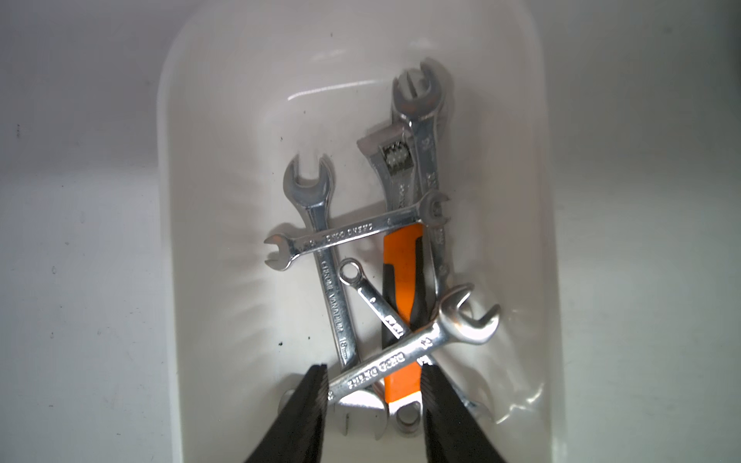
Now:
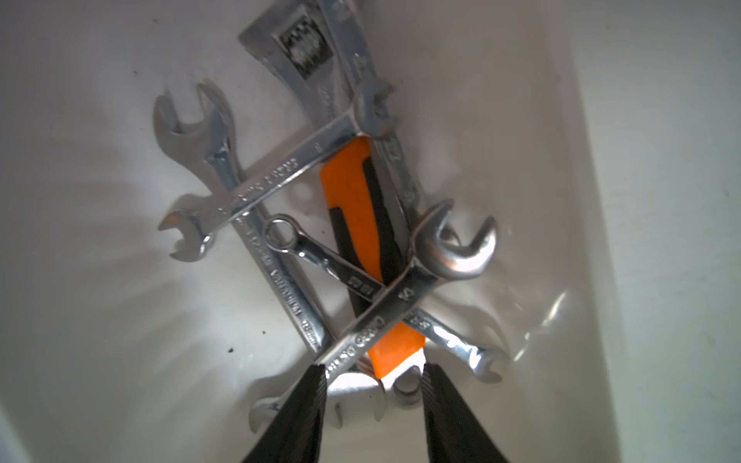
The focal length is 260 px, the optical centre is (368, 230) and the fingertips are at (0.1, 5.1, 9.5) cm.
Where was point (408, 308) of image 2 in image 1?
[424, 353]
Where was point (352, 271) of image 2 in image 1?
[390, 311]
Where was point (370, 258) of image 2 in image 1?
[405, 307]
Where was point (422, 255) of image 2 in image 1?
[443, 317]
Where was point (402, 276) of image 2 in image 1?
[425, 327]
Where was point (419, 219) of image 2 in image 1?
[447, 291]
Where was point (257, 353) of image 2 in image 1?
[298, 352]
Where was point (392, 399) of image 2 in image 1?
[393, 424]
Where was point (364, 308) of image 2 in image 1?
[391, 343]
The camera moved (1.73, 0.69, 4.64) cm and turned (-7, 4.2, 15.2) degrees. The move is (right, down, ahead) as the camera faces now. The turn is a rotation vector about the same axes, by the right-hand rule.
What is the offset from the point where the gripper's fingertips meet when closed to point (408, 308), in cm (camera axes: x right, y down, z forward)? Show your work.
Match in image 1: (424, 353)
Lens distortion: small, but non-square pixels can throw off triangulation
Estimated depth ≈ 11.4 cm
Right of the camera ≈ 1.8 cm
Down from the camera ≈ 3.2 cm
Offset = (right, down, depth) − fingertips = (1.8, 3.2, 11.4) − (0.1, 5.1, 9.5) = (1.7, -1.9, 1.9) cm
Between the fingers? no
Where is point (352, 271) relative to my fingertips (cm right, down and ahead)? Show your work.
Match in image 1: (390, 311)
Lens distortion: small
Corrected for the turn = (390, 311) rotated by (7, -4.2, -15.2) degrees = (386, 271)
Shift in x = 386 − 352 = 34 px
Pixels from centre = 386 − 368 = 18 px
Depth = (focal length × move right − pixels from centre × move ahead) ÷ shift = (260 × 1.73 − 18 × 4.64) ÷ 34 = (449.8 − 83.52) ÷ 34 = 366.28 ÷ 34 = 10.8 cm
Right of the camera = (x − centre x) × depth ÷ focal length = (352 − 368) × 10.8 ÷ 260 = -0.7 cm
Down from the camera = (y − centre y) × depth ÷ focal length = (271 − 230) × 10.8 ÷ 260 = 1.7 cm
Offset = (right, down, depth) − fingertips = (-0.7, 1.7, 10.8) − (0.1, 5.1, 9.5) = (-0.8, -3.4, 1.3) cm
Between the fingers? no
